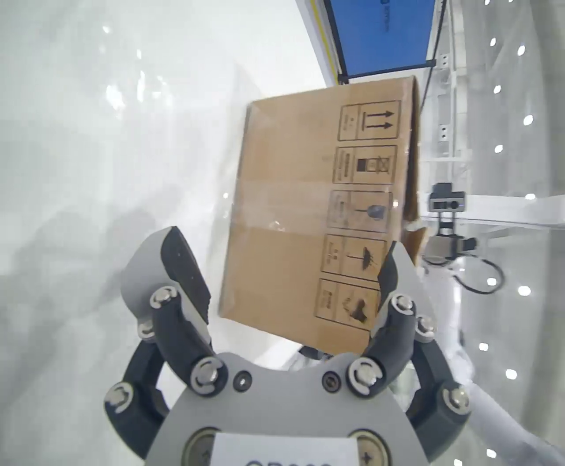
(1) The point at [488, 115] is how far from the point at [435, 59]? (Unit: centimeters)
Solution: About 715.1 centimeters.
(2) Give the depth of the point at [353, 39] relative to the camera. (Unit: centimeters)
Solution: Roughly 214.5 centimeters from the viewpoint.
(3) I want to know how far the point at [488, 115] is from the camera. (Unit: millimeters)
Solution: The point at [488, 115] sits about 6633 millimeters away.
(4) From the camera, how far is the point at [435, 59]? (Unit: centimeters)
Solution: Around 220.0 centimeters.
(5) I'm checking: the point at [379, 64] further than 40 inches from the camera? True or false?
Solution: true
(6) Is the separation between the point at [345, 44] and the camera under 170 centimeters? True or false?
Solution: false
